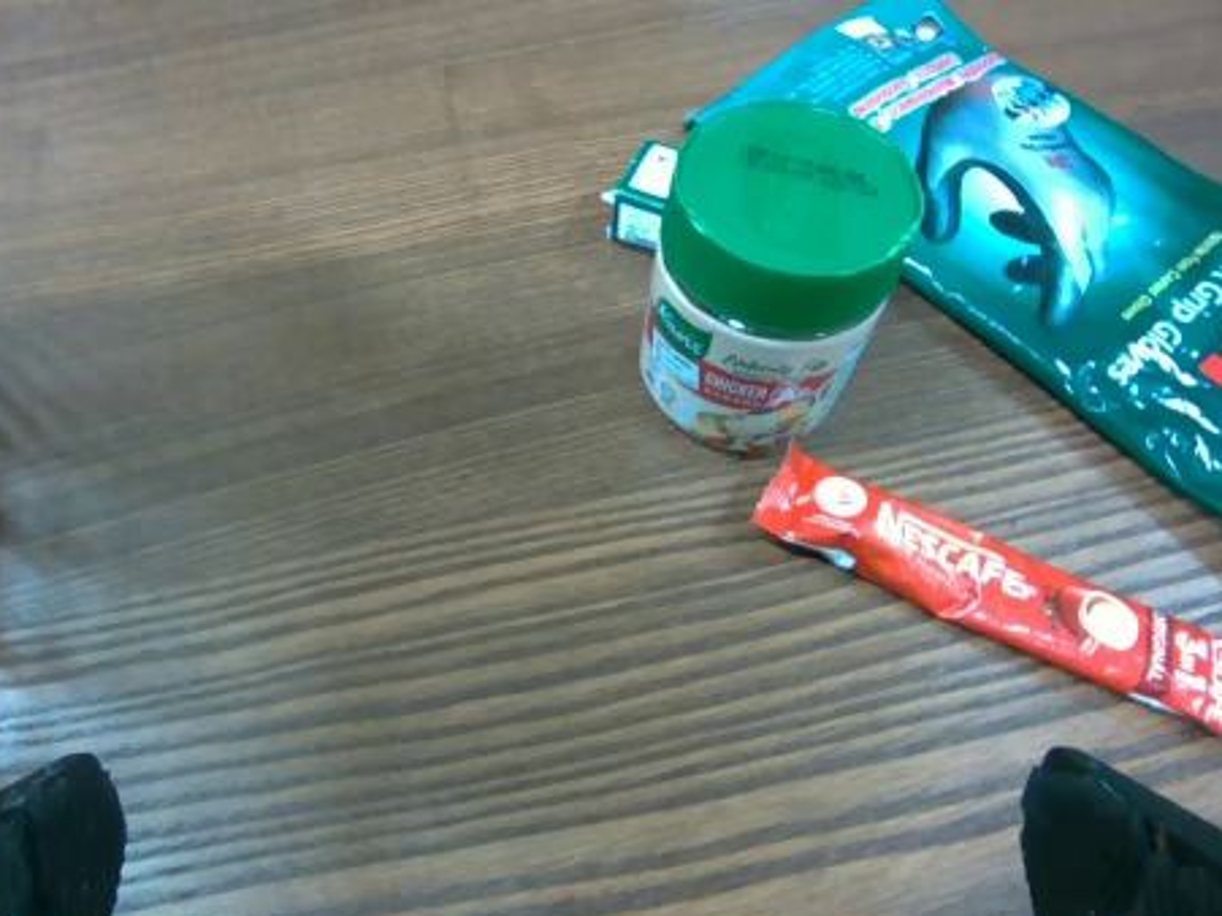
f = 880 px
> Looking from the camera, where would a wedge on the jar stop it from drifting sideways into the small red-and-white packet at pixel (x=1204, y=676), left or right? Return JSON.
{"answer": "right"}
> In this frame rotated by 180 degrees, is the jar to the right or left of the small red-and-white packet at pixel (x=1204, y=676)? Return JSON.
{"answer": "right"}
